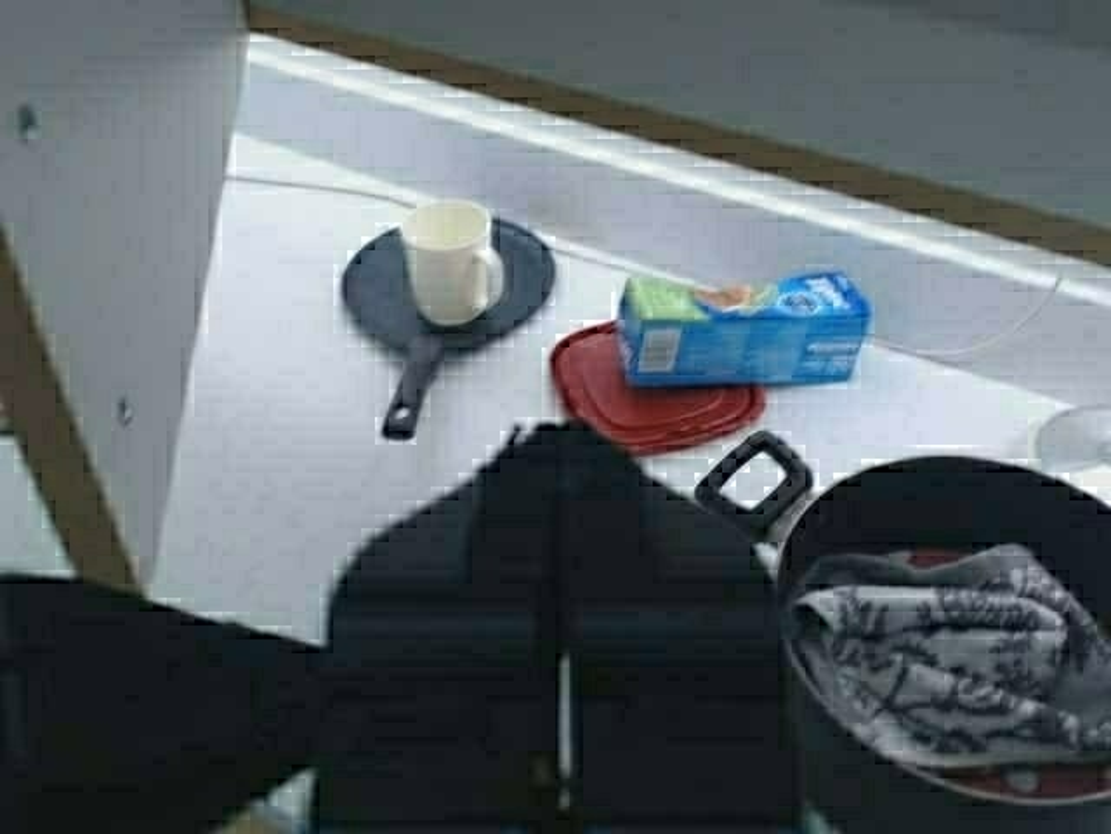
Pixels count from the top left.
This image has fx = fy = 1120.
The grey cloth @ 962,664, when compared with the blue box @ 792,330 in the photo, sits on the right.
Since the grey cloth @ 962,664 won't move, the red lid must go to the right in the image to meet it.
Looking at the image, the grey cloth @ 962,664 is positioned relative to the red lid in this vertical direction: down.
